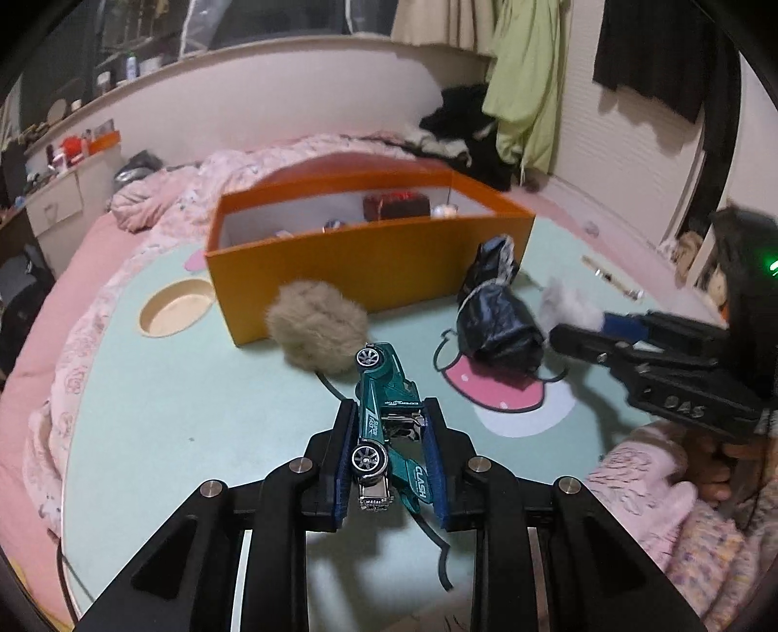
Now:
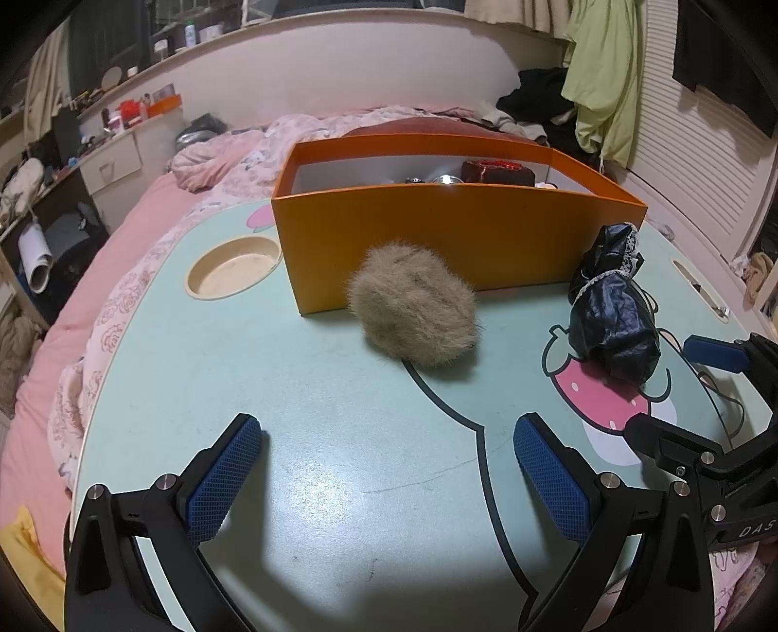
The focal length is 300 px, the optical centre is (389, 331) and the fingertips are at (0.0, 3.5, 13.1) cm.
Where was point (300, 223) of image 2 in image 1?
[227, 272]
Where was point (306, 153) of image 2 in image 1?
[230, 204]
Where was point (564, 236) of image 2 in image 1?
[447, 255]
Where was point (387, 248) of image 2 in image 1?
[292, 285]
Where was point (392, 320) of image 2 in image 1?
[299, 340]
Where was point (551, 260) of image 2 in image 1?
[441, 277]
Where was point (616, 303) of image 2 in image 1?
[493, 309]
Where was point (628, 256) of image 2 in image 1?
[503, 267]
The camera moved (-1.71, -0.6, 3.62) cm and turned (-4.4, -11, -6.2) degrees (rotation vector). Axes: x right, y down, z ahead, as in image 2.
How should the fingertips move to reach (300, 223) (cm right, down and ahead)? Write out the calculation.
In image 1: (227, 272)
Lens distortion: too large to triangulate
Estimated depth ~ 11.3 cm
Right of the camera ~ -3.6 cm
Down from the camera ~ -4.4 cm
Offset = (right, down, depth) - fingertips = (-3.6, -4.4, 11.3) - (0.0, 3.5, 13.1) = (-3.6, -7.9, -1.8) cm
Is that point where the fingertips would close? no
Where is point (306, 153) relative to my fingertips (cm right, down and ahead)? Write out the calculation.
In image 1: (230, 204)
Lens distortion: significant, but it mostly cancels in the depth
Without the rotation = (230, 204) rotated by (4.4, 11, 6.2) degrees = (308, 174)
Parallax in y = 174 - 153 = 21 px
Pixels from centre = 174 - 331 = -157 px
Depth = (focal length * move down - pixels from centre * move ahead) / parallax = (300 * (-0.6) - (-157) * 3.62) / 21 = (-180 - (-568.34)) / 21 = 388.34 / 21 = 18.5 cm
Right of the camera ~ -6.0 cm
Down from the camera ~ -12.9 cm
Offset = (right, down, depth) - fingertips = (-6.0, -12.9, 18.5) - (0.0, 3.5, 13.1) = (-6.0, -16.4, 5.4) cm
Is that point where the fingertips would close? no
